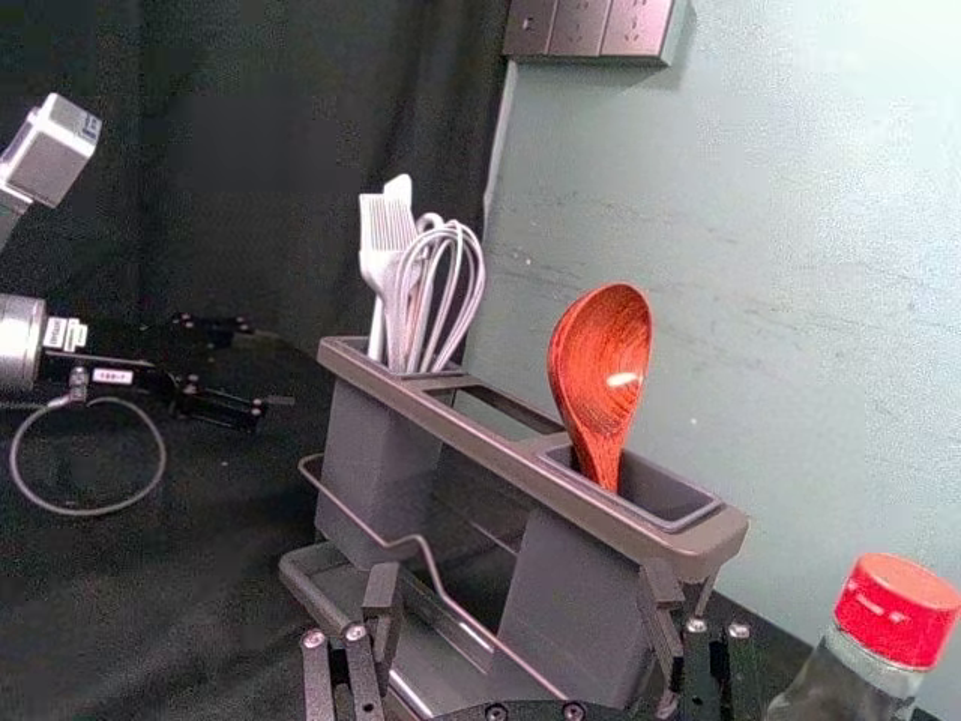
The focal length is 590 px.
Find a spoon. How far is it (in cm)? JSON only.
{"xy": [598, 352], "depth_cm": 26.0}
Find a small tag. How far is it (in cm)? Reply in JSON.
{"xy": [111, 376], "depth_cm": 36.4}
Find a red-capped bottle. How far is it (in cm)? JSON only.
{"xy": [895, 615], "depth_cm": 18.0}
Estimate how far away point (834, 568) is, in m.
0.69
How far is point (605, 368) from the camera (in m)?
0.26
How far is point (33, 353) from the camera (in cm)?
33.5
